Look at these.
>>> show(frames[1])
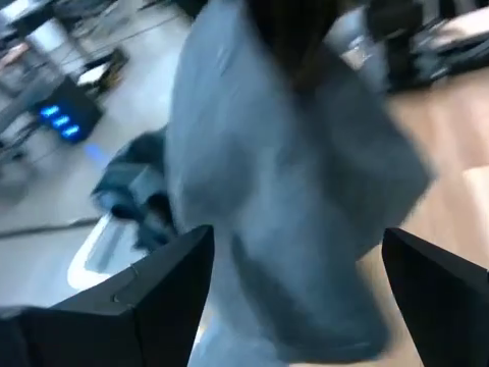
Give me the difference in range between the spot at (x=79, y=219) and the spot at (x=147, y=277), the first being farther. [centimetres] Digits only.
231
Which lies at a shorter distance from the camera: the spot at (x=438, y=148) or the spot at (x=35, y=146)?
spot at (x=438, y=148)
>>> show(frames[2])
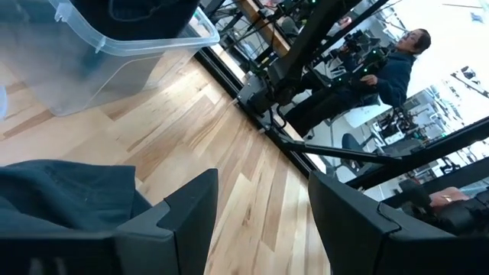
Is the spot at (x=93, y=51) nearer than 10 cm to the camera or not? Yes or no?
No.
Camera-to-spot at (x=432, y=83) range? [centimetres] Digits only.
436
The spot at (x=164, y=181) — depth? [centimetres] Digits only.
37
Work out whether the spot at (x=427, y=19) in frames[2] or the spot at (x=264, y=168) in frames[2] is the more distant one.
spot at (x=427, y=19) in frames[2]
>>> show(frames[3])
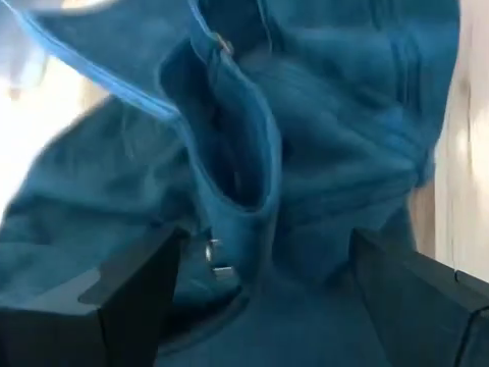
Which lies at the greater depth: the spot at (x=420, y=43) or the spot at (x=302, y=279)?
spot at (x=420, y=43)
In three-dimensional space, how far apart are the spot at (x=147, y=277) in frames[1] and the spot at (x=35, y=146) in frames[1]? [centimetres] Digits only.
413
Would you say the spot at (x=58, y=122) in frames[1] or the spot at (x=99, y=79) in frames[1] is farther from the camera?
spot at (x=99, y=79) in frames[1]
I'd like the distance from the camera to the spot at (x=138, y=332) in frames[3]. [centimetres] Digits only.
7
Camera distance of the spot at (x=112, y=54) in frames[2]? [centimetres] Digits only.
23
